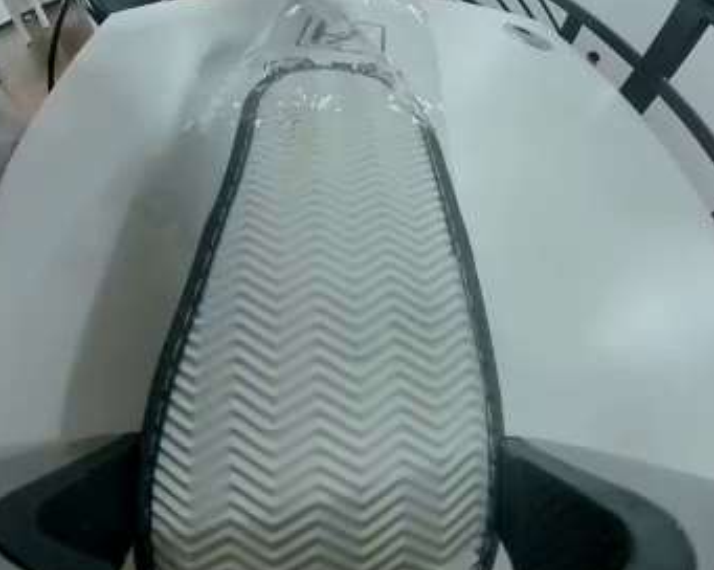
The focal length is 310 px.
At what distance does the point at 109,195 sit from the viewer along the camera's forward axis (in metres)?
0.14

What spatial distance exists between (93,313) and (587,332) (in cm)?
23.6

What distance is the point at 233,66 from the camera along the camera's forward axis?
203mm

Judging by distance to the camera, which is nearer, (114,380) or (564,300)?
(114,380)

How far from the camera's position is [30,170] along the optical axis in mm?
139

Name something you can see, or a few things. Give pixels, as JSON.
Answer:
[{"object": "white slipper", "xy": [323, 369]}]

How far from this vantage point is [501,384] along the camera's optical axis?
0.415 feet

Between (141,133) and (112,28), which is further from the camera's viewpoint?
(112,28)

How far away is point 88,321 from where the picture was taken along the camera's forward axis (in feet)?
0.36

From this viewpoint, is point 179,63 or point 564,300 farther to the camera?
point 179,63

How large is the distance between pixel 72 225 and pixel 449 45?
1.127 feet

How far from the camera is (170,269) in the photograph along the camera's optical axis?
0.13 m

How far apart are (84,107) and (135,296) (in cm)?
18.4

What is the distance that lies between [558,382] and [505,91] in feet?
0.77

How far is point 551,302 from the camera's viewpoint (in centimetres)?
14.8

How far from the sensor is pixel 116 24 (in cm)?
23.7

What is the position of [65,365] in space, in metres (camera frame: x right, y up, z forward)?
(-0.123, -0.035, 0.100)

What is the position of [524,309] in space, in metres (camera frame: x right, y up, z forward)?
(0.080, -0.011, 0.144)
